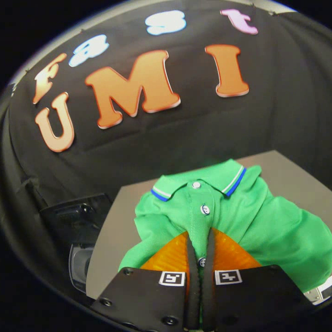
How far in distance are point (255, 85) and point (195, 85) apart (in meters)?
0.289

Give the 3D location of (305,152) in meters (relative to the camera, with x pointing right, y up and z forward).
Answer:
(0.868, 0.114, 0.622)

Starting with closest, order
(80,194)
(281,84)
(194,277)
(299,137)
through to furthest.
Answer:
(194,277), (281,84), (299,137), (80,194)

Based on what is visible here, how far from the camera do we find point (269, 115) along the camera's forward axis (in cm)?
56.2

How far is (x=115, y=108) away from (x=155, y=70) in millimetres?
252

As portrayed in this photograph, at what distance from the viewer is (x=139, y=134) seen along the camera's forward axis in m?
0.651

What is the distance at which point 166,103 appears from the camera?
57.8 cm

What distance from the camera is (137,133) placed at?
0.650 m

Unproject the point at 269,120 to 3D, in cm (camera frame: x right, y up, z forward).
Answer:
(50.0, 27.1, 57.3)

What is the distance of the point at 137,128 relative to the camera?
638 mm

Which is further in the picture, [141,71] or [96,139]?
[96,139]

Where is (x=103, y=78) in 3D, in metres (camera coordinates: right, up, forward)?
(-0.323, 0.449, 0.512)

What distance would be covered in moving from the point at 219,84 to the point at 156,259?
0.689 meters

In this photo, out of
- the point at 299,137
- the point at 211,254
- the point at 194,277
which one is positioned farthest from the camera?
the point at 299,137

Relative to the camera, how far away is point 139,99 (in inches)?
22.51

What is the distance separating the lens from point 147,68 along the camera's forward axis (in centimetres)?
49.7

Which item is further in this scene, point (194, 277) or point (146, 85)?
point (146, 85)

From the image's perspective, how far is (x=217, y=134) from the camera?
0.637 m

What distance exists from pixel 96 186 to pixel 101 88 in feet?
1.972

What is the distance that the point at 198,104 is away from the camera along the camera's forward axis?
57.6 centimetres

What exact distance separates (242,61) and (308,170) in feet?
3.056

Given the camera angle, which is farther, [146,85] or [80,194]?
[80,194]

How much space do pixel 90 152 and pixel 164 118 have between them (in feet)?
1.392
